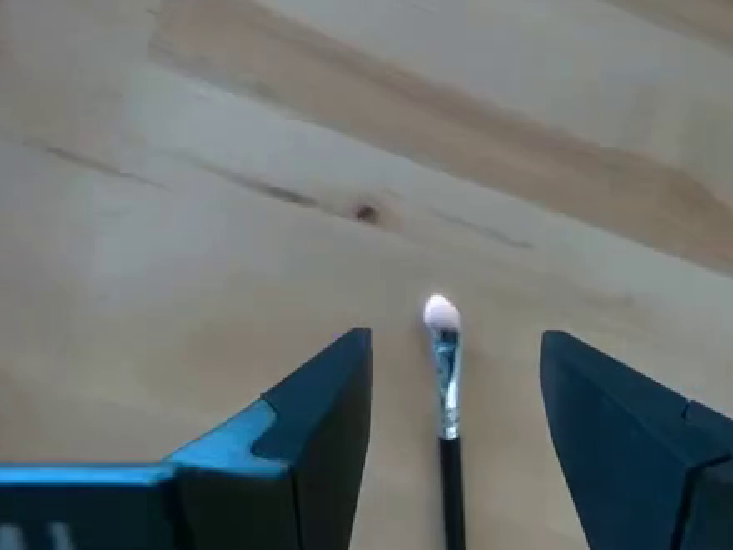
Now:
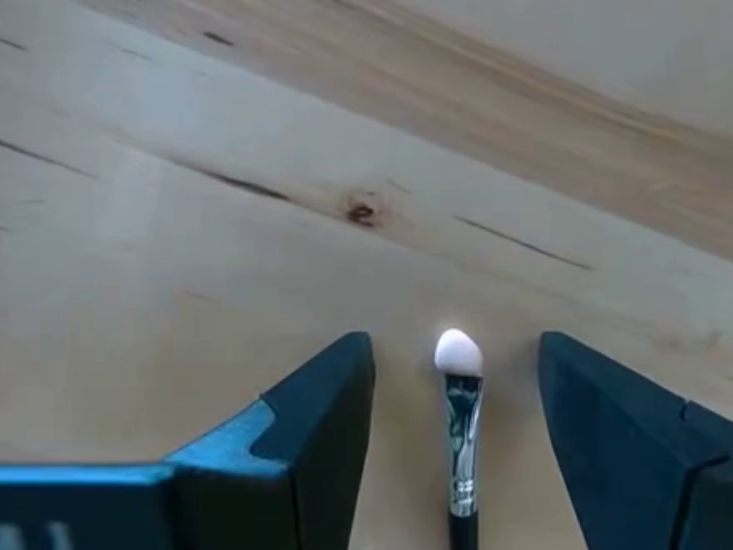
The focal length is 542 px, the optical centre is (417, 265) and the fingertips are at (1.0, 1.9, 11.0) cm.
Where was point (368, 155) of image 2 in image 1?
[371, 173]
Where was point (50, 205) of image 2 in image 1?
[135, 212]
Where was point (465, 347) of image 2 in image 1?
[447, 309]
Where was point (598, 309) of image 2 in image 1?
[542, 277]
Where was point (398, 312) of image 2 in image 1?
[395, 285]
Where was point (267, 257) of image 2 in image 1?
[299, 246]
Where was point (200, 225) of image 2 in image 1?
[248, 225]
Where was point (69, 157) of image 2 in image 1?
[149, 175]
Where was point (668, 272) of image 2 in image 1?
[590, 250]
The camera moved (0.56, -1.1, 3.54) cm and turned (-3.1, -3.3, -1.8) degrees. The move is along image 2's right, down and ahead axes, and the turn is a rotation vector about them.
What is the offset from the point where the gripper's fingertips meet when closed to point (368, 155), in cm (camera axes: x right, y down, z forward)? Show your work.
Same point in image 1: (371, 173)
Lens distortion: small
Corrected for the turn = (371, 173) rotated by (3.1, 3.3, 1.8) degrees = (405, 142)
Disparity in x = 405 - 368 = 37 px
Pixels from centre = 405 - 417 = -12 px
Depth = (focal length · move right - pixels from centre · move ahead) / disparity = (542 · 0.56 - (-12) · 3.54) / 37 = (303.52 - (-42.48)) / 37 = 346 / 37 = 9.4 cm
Right of the camera = (x - centre x) · depth / focal length = (368 - 417) · 9.4 / 542 = -0.8 cm
Down from the camera = (y - centre y) · depth / focal length = (155 - 265) · 9.4 / 542 = -1.9 cm
From the fingertips = (right, down, depth) - fingertips = (-0.8, -1.9, 9.4) - (1.0, 1.9, 11.0) = (-1.8, -3.8, -1.6) cm
If I closed now, would that point be between the fingertips? no
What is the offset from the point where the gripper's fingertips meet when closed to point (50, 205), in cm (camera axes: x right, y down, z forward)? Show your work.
Same point in image 1: (135, 212)
Lens distortion: small
Corrected for the turn = (135, 212) rotated by (3.1, 3.3, 1.8) degrees = (174, 176)
Disparity in x = 174 - 50 = 124 px
Pixels from centre = 174 - 417 = -243 px
Depth = (focal length · move right - pixels from centre · move ahead) / disparity = (542 · 0.56 - (-243) · 3.54) / 124 = (303.52 - (-860.22)) / 124 = 1163.74 / 124 = 9.4 cm
Right of the camera = (x - centre x) · depth / focal length = (50 - 417) · 9.4 / 542 = -6.4 cm
Down from the camera = (y - centre y) · depth / focal length = (205 - 265) · 9.4 / 542 = -1.0 cm
From the fingertips = (right, down, depth) - fingertips = (-6.4, -1.0, 9.4) - (1.0, 1.9, 11.0) = (-7.4, -2.9, -1.6) cm
If I closed now, would that point be between the fingertips? no
